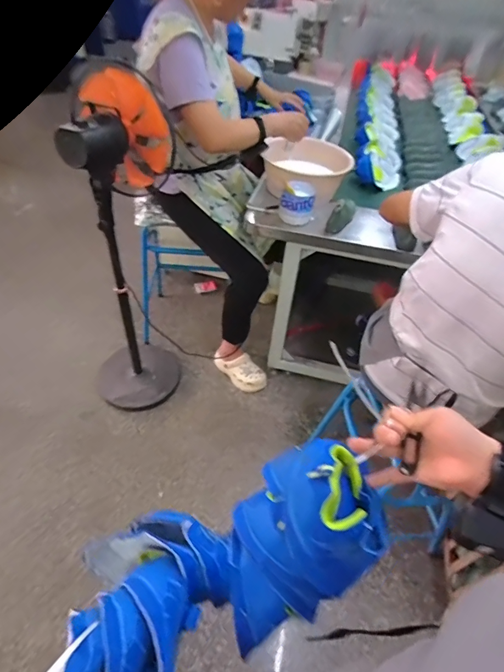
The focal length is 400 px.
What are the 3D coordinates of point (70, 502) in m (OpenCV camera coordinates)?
(-0.587, 0.537, 1.304)

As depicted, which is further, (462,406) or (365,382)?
(365,382)

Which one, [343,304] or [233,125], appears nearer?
[233,125]

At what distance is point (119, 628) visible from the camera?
1.241 ft

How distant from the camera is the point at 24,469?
1.39m

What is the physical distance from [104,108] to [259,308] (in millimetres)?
1279

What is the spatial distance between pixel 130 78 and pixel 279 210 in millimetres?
534

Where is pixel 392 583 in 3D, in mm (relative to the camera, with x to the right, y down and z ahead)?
(427, 755, 1231)

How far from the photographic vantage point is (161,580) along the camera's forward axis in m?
0.43

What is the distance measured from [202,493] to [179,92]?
124.4cm

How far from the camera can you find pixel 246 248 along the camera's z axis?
1387mm

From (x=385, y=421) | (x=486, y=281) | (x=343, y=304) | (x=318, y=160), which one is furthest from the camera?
(x=343, y=304)

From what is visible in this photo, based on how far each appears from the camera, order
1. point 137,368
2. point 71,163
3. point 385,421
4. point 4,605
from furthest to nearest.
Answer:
point 137,368
point 4,605
point 71,163
point 385,421

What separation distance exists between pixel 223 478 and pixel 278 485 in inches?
38.68

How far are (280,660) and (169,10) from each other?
173.5 centimetres

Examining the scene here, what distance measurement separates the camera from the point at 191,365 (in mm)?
1766

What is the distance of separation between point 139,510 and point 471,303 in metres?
1.14

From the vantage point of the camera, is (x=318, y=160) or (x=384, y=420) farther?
(x=318, y=160)

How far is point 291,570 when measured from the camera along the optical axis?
1.427 ft

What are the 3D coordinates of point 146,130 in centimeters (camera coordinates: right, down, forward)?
(-29.1, -56.5, 111.5)

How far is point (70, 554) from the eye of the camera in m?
1.21

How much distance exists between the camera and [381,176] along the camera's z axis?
64.37 inches

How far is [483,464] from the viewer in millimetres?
385
